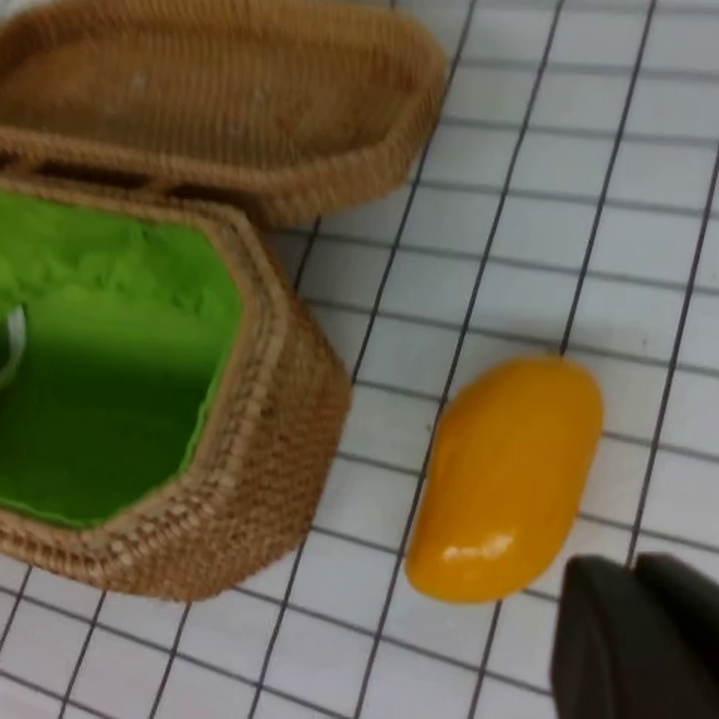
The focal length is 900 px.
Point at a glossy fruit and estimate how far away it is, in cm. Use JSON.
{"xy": [514, 448], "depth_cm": 38.0}
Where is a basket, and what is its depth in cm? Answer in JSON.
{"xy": [285, 111], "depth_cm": 50.2}
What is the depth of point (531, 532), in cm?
37.6
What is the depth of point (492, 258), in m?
0.462
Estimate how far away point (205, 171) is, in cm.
41.4
